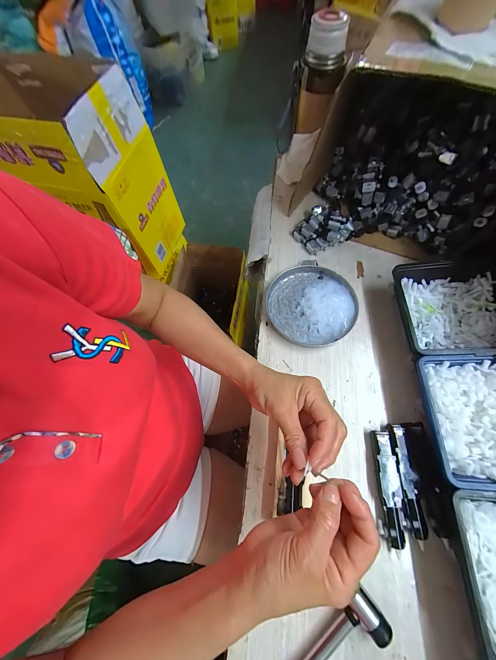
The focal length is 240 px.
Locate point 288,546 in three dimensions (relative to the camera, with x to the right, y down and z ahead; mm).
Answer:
(31, 158, 174)

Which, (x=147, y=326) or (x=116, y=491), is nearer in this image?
(x=116, y=491)

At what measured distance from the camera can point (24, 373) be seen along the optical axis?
16.4 cm

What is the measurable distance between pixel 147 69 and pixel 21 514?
2.790m

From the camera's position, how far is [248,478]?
30.9 cm

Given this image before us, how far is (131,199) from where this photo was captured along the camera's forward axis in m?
0.558

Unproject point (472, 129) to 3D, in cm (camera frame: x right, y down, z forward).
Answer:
(33.5, -29.9, 33.7)

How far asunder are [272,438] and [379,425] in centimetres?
14.8

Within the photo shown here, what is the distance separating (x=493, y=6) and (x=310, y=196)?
0.954 feet

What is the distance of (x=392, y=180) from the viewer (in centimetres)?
40.1

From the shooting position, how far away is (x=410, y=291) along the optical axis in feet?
1.168

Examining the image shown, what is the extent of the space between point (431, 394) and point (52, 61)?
0.920 m

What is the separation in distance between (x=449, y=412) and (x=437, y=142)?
0.383 meters

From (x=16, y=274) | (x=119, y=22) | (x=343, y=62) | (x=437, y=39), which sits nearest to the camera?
(x=16, y=274)

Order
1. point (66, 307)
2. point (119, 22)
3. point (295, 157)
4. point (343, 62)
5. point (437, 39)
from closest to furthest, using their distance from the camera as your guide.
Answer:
point (66, 307) → point (437, 39) → point (343, 62) → point (295, 157) → point (119, 22)

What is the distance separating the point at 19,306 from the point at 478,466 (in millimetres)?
443

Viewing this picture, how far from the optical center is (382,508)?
0.281m

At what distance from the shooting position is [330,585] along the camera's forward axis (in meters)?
0.166

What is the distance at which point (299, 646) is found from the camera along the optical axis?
24.5 centimetres

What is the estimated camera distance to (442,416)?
27.9 centimetres

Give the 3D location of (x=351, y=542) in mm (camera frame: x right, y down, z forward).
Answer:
(79, 159, 176)

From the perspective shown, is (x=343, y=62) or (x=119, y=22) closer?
(x=343, y=62)

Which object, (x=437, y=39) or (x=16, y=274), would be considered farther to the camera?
(x=437, y=39)
